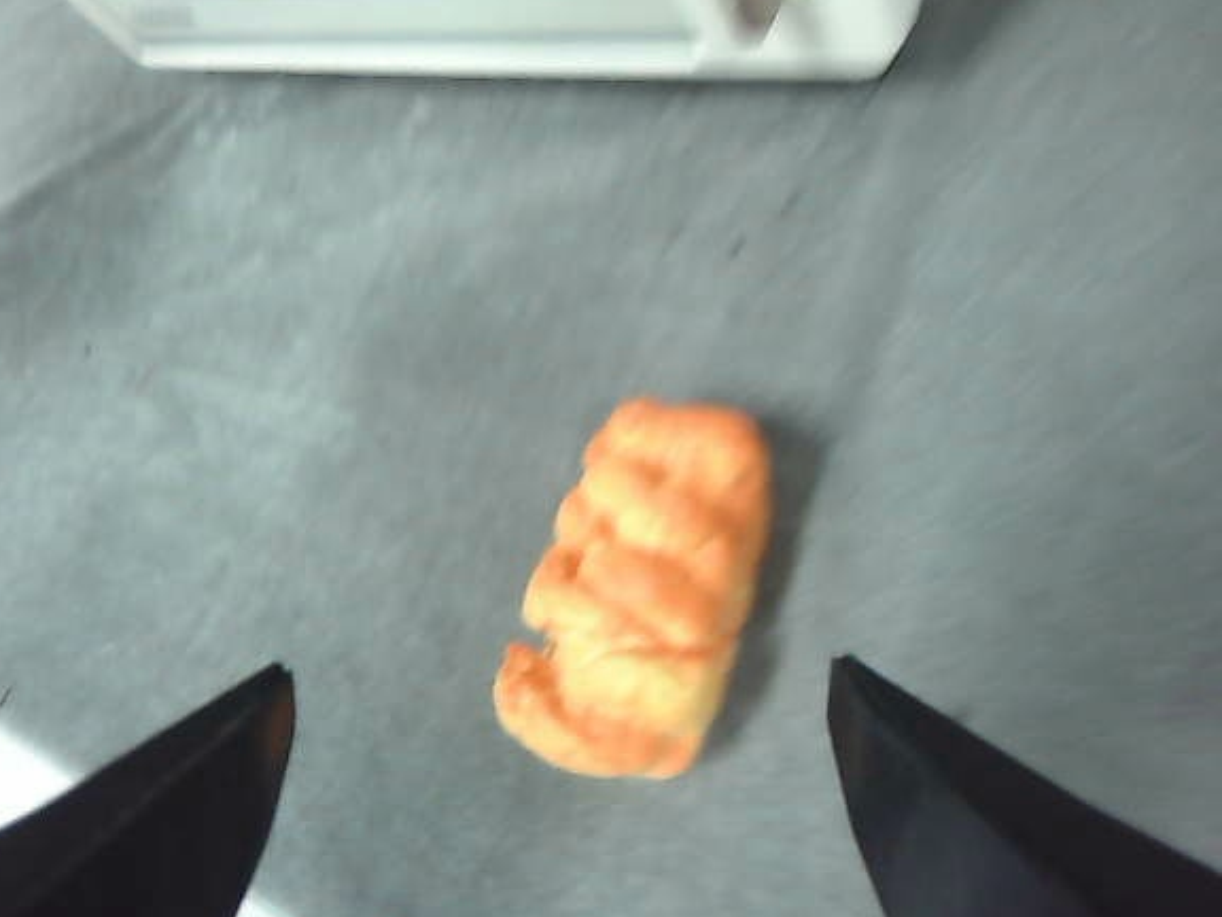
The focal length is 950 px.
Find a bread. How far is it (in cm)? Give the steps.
Position in the image: (643, 584)
Edges: (581, 773), (707, 403)
Apparent size = √((707 - 581)² + (773 - 403)²) = 391 px
Real size ≈ 10.8 cm
Depth = focal length × real size / apparent size = 950 × 10.8 / 391 = 26.2 cm
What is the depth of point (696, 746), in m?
0.252
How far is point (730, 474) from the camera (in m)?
0.264
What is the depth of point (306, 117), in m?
0.438
